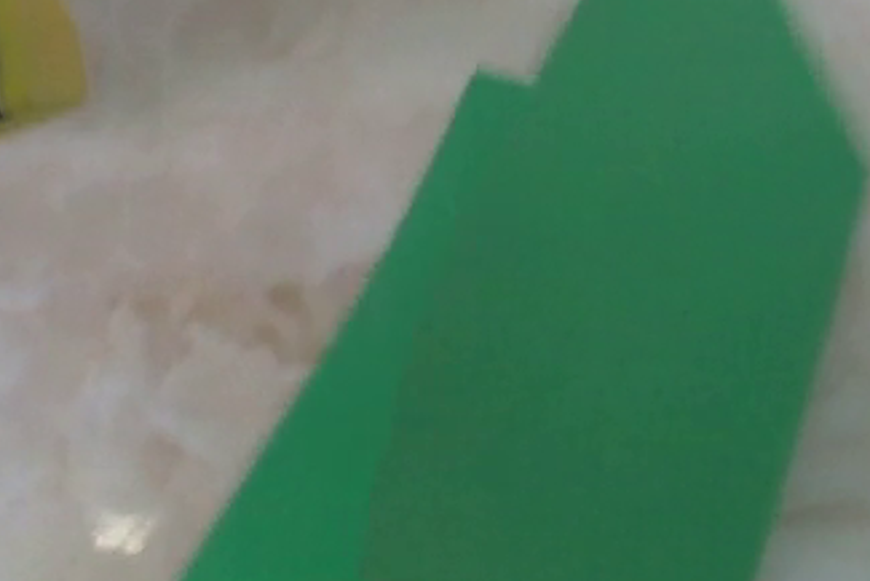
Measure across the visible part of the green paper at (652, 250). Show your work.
Actual size ≈ 8.4 cm
Edges: (469, 195), (830, 305)
Size in pixels = sqrt((830 - 469)^2 + (305 - 195)^2) = 377 px
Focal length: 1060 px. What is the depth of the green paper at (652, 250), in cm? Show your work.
Depth = focal length * actual size / size in pixels = 1060 * 8.4 / 377 = 23.6 cm
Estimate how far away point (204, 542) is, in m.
0.247
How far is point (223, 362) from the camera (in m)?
0.260
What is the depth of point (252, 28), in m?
0.288
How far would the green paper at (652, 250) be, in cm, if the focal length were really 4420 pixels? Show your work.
Depth = focal length * actual size / size in pixels = 4420 * 8.4 / 377 = 98.5 cm
